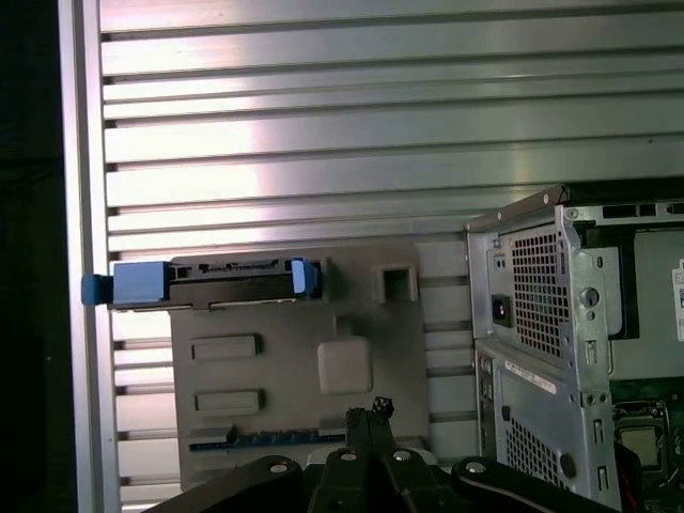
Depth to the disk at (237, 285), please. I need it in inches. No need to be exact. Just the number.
9
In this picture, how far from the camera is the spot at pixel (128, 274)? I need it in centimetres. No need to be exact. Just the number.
22
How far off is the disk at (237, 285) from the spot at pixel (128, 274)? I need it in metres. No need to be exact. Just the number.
0.06
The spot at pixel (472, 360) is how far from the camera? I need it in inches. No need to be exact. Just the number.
15
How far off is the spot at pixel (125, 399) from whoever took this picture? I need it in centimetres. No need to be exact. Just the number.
37
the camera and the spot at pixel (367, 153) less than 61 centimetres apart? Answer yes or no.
yes
